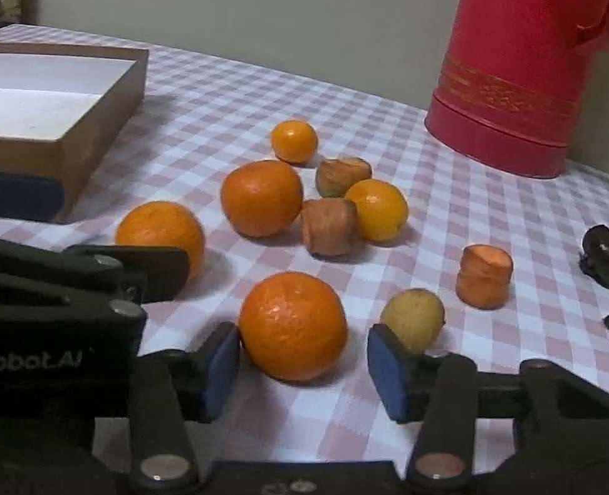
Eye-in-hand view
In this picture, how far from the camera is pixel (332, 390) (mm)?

166 millimeters, roughly.

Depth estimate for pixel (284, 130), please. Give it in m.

Around 0.315 meters.

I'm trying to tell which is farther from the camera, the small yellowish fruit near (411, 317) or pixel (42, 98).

Pixel (42, 98) is farther.

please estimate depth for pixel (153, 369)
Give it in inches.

3.6 inches or so.

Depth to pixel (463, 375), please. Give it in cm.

Close to 9.0 centimeters.

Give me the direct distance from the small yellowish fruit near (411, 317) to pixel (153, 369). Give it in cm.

approx 11.1 centimeters

